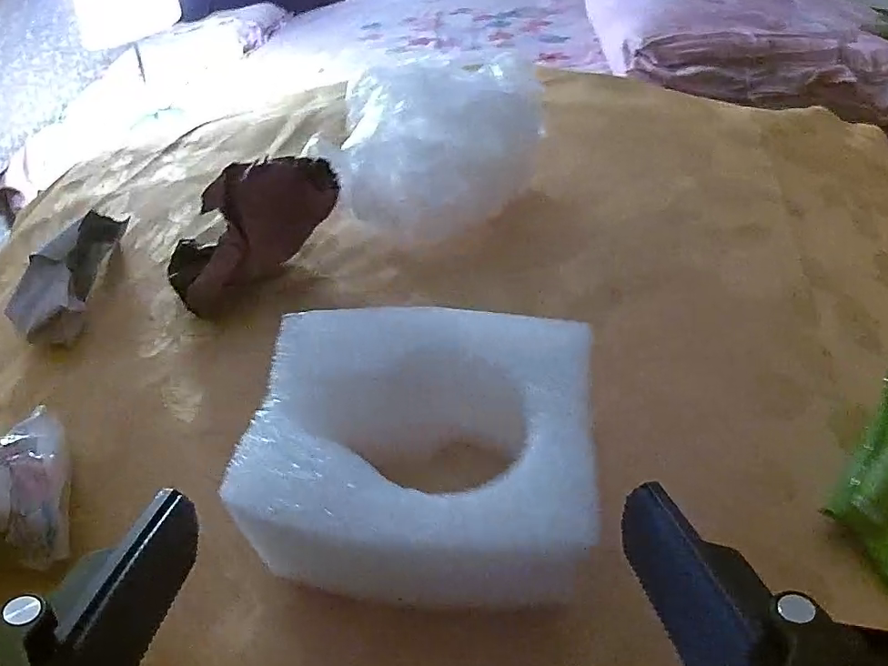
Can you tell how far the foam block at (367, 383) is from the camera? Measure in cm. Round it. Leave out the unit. 13
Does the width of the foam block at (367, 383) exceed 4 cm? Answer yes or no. Yes.
